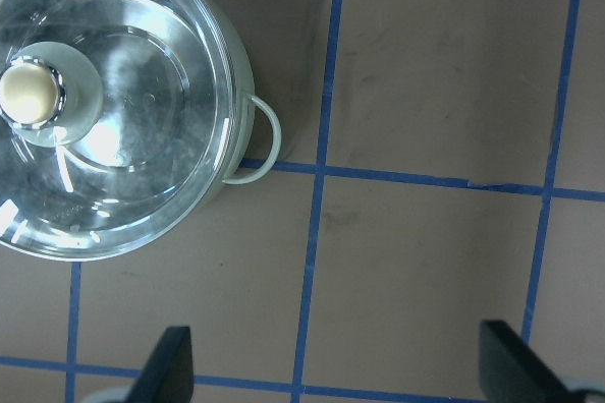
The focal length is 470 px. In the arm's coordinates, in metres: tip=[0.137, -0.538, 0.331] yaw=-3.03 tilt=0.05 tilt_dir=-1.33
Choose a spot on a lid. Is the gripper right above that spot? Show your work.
Lid: pixel (105, 169)
Spot straight below the gripper: (311, 200)
Offset right in the picture ≈ -0.171 m
Offset up in the picture ≈ 0.040 m
Picture right, in the arm's axes = (cos(yaw), sin(yaw)) = (cos(-3.03), sin(-3.03)) = (-0.994, -0.111)
Picture up, in the arm's axes = (-sin(yaw), cos(yaw)) = (0.111, -0.994)
Move = offset right × picture right + offset up × picture up = -0.171 × (-0.994, -0.111) + 0.040 × (0.111, -0.994) = (0.174, -0.021) m
Goal = tip + move = (0.137, -0.538) + (0.174, -0.021) = (0.311, -0.559) m
Distance to move = √(0.174² + (-0.021)²) = 0.175 m
Lined up (within 0.02 m)? 0.175 ≥ 0.02, so no
